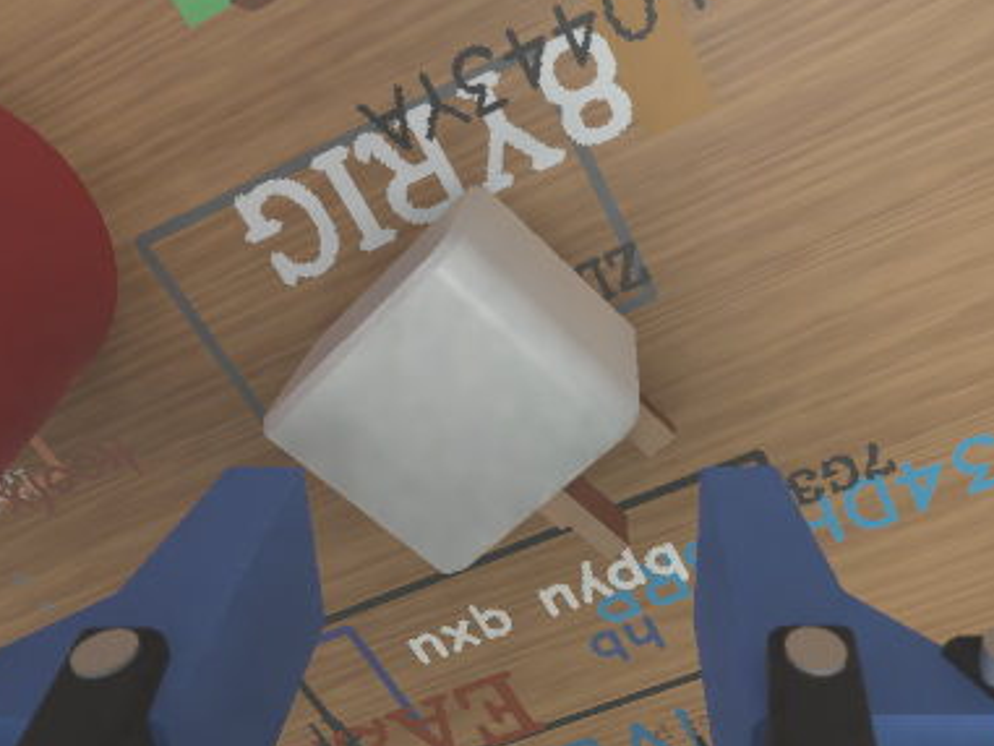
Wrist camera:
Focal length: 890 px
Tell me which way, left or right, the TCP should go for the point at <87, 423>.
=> left
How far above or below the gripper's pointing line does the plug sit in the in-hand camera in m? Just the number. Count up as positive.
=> 0.007
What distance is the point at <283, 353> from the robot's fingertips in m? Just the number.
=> 0.076
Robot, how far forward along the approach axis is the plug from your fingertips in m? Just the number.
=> 0.026
